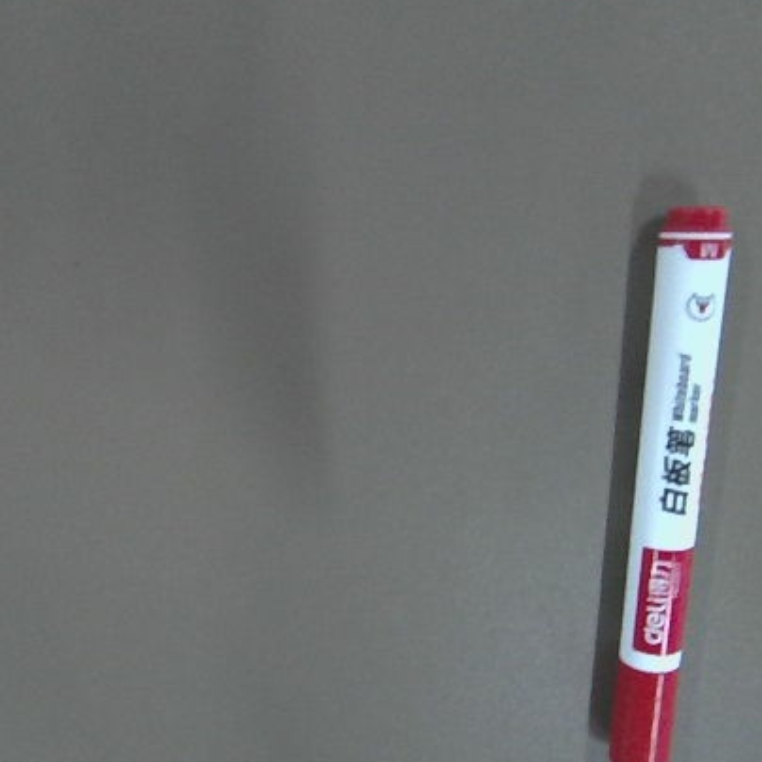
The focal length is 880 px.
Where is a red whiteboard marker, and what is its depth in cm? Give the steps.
Pixel: (696, 236)
Endpoints: (637, 487), (698, 494)
Size in pixels = sqrt((698 - 637)**2 + (494 - 487)**2) = 61 px
Actual size ~ 1.4 cm
Depth = focal length * actual size / size in pixels = 880 * 1.4 / 61 = 20.2 cm
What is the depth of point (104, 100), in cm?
19.0
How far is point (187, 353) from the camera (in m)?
0.206
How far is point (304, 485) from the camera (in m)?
0.217
